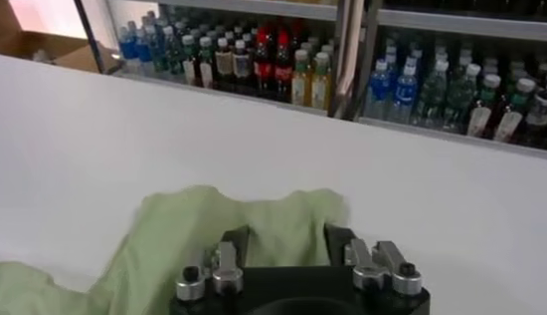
I'd like to know how much farther the spot at (393, 51) is than the shirt at (237, 213) from where the camera is. I need it in inches. Just the number.
=> 31.3
I'd like to know how much farther the spot at (21, 26) is than the spot at (460, 115) from where the camera is. I need it in inches. Just the number.
=> 57.7
I'd like to know how much farther the spot at (86, 257) is than the spot at (492, 292) from where the camera is. I need it in inches. Just the number.
=> 1.2
I'd like to know how much farther the spot at (204, 166) is than the spot at (290, 235) from where the camera is. I need it in inches. Just the number.
=> 2.3
Tell me the distance between the shirt at (237, 213) and the spot at (393, 51). I need it in inches. Just the number.
=> 38.1
Measure how far the spot at (204, 166) and the spot at (492, 292) are from each other. I need it in inches. Just the number.
=> 9.1
